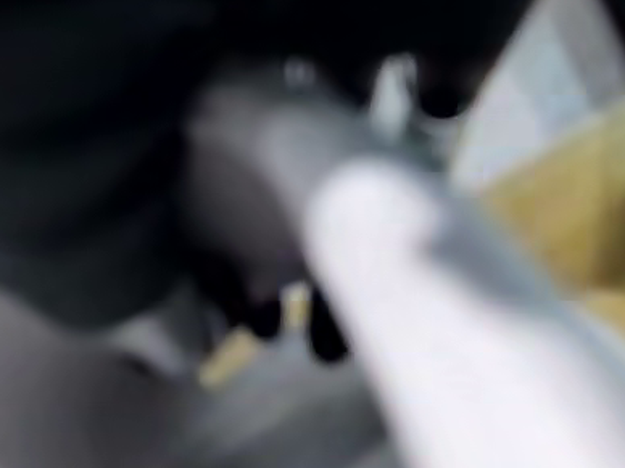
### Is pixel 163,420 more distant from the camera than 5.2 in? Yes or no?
yes

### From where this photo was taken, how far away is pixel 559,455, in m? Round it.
about 0.06 m

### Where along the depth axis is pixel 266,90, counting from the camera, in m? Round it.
about 0.10 m

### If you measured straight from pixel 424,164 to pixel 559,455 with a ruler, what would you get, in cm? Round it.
about 6 cm

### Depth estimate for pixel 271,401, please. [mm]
about 164 mm

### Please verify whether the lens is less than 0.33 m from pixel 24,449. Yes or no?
yes

